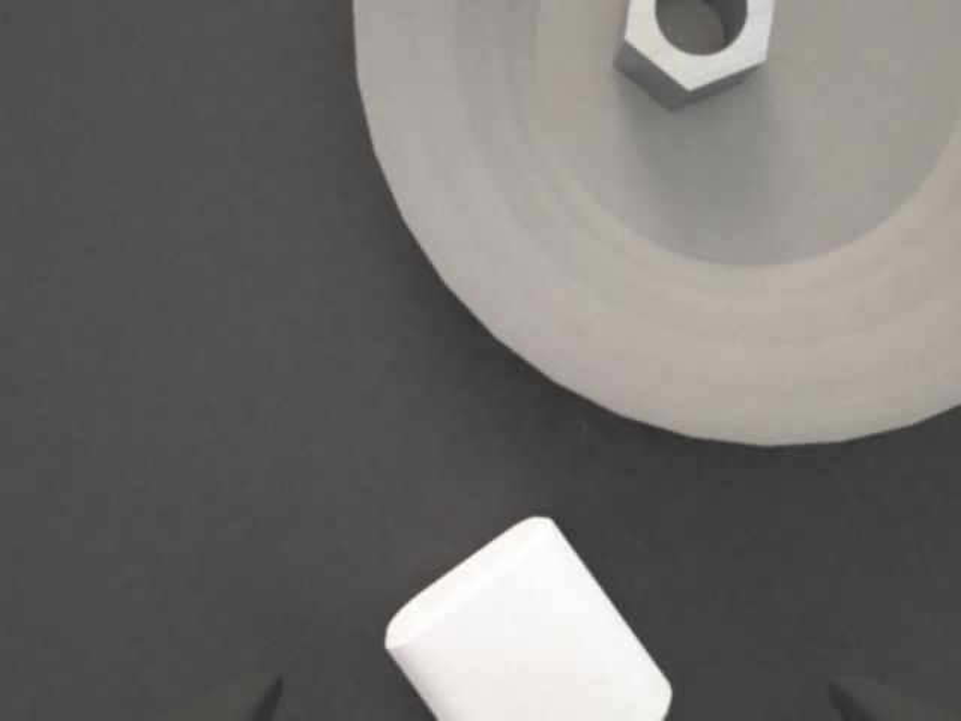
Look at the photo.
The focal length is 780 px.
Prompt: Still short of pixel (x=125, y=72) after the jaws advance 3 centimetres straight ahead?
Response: no

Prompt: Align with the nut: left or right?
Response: right

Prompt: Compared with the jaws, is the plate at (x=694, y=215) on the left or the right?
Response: right

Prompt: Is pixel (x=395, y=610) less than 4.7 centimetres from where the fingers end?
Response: yes

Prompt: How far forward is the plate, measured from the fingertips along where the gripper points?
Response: 1.0 centimetres

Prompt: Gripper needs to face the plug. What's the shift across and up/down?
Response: left by 0.7 centimetres, up by 1.5 centimetres

